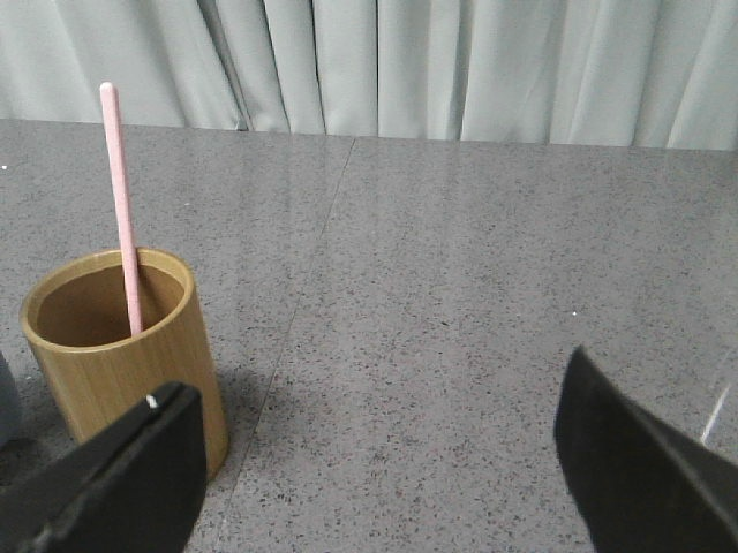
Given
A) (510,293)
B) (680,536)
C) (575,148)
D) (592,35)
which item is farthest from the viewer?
(575,148)

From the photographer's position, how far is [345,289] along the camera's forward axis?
49.5 cm

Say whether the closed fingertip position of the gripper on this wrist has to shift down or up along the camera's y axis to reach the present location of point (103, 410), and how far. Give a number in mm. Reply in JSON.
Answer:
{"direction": "down", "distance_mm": 39}

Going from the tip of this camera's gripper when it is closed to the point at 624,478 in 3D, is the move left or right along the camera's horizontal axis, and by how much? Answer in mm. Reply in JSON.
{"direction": "right", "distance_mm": 37}

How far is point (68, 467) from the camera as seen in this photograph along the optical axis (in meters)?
0.082

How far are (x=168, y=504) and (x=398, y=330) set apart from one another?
359 mm

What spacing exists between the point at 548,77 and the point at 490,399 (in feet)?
1.500

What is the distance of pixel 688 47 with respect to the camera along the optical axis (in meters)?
0.659

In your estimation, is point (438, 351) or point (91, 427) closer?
point (91, 427)

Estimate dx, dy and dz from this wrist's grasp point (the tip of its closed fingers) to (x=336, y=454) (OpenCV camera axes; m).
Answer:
(-0.021, 0.089, 0.244)

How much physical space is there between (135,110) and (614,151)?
63.2 cm

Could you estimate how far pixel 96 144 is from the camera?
74.1cm

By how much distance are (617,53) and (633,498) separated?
687 millimetres

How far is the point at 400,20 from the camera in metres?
0.669

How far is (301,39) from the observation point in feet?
2.286

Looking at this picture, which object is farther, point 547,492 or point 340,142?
point 340,142

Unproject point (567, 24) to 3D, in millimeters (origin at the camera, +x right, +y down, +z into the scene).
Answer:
(232, -273, 656)

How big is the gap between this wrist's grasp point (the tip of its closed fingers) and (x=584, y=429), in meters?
0.039

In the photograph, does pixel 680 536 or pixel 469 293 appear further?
pixel 469 293

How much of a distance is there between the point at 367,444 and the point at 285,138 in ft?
1.609

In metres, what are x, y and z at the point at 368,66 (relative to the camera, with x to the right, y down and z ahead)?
(0.004, -0.243, 0.703)

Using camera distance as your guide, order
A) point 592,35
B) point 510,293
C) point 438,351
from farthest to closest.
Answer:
point 592,35 → point 510,293 → point 438,351

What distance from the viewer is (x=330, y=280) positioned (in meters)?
0.505

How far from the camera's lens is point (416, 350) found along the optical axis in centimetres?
43.4

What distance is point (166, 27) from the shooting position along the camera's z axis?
2.355ft

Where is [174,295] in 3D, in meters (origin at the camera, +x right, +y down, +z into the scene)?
(-0.107, 0.018, 0.319)

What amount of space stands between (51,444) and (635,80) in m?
0.691
